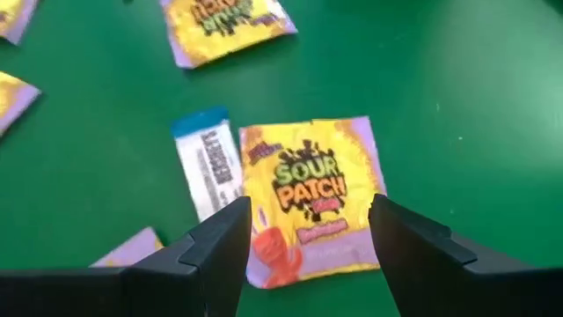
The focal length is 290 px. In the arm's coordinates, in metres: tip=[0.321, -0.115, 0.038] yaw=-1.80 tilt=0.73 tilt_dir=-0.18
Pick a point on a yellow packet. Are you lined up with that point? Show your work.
Yellow packet: pixel (312, 198)
Spot straight below the gripper: (310, 220)
Offset right in the picture ≈ 0.002 m
Offset up in the picture ≈ 0.011 m
Picture right, in the arm's axes = (cos(yaw), sin(yaw)) = (cos(-1.80), sin(-1.80)) = (-0.227, -0.974)
Picture up, in the arm's axes = (-sin(yaw), cos(yaw)) = (0.974, -0.227)
Move = offset right * picture right + offset up * picture up = 0.002 * (-0.227, -0.974) + 0.011 * (0.974, -0.227) = (0.010, -0.004) m
Target = tip + move = (0.321, -0.115) + (0.010, -0.004) = (0.331, -0.119) m
Distance to move = sqrt(0.010^2 + (-0.004)^2) = 0.011 m
Lined up (within 0.02 m)? 0.011 < 0.02, so yes
